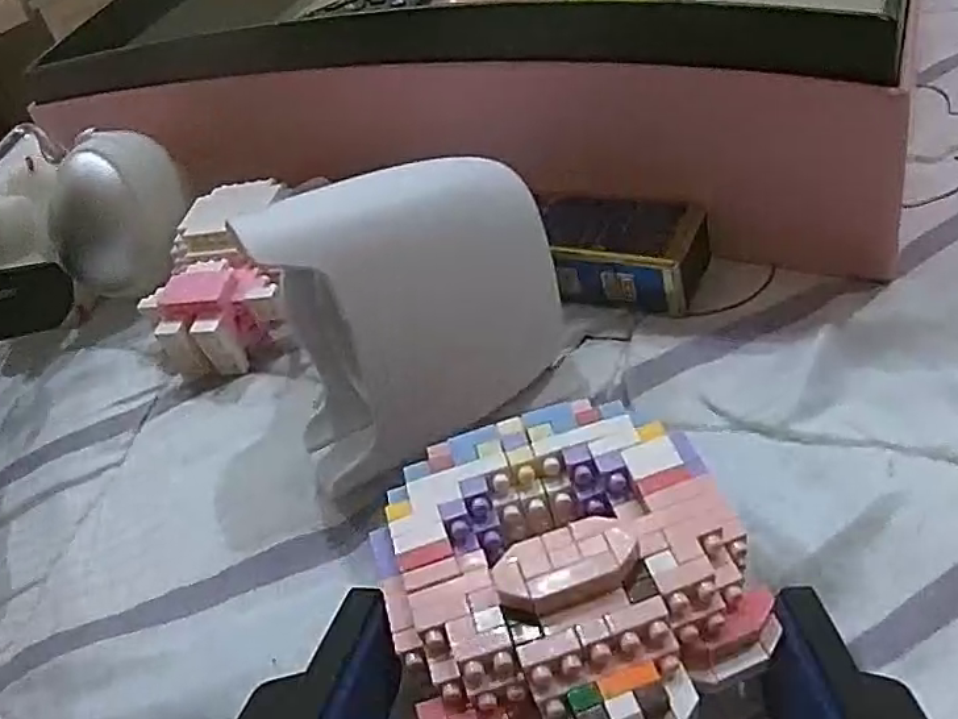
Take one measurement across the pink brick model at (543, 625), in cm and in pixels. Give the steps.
Real size: about 4.7 cm
Edges: (405, 674), (747, 555)
Apparent size = sqrt((747 - 405)^2 + (674 - 555)^2) = 362 px
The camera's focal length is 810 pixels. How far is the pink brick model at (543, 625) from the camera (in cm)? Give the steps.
Depth = focal length * real size / apparent size = 810 * 4.7 / 362 = 10.5 cm
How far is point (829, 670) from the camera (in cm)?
9.0
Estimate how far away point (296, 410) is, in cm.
16.5
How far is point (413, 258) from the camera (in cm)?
13.0
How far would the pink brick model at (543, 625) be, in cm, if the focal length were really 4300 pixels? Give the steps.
Depth = focal length * real size / apparent size = 4300 * 4.7 / 362 = 55.8 cm
